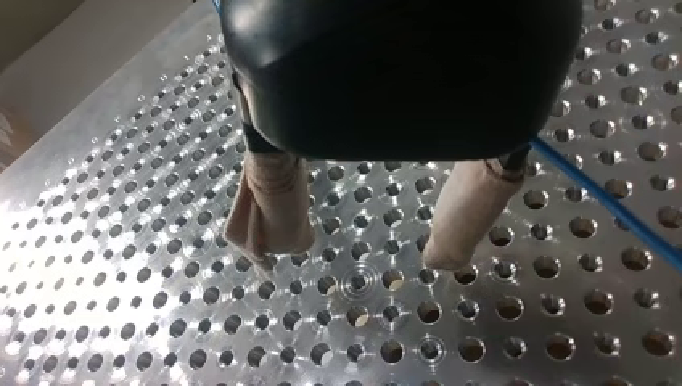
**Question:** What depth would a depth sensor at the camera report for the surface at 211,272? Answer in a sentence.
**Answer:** From the lens, the surface at 211,272 is about 22.9 cm away.

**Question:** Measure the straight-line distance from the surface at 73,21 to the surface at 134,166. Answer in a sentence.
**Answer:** Measured in 3D, the distance from the surface at 73,21 to the surface at 134,166 is 218.7 cm.

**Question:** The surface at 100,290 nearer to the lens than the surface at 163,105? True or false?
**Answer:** true

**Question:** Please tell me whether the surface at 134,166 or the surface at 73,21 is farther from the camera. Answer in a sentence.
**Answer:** In terms of distance to the camera, between the surface at 134,166 and the surface at 73,21 the larger belongs to the surface at 73,21.

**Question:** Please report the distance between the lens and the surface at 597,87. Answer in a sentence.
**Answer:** The estimated depth of the surface at 597,87 from the camera is 20.3 cm.

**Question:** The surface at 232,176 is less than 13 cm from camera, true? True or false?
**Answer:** false

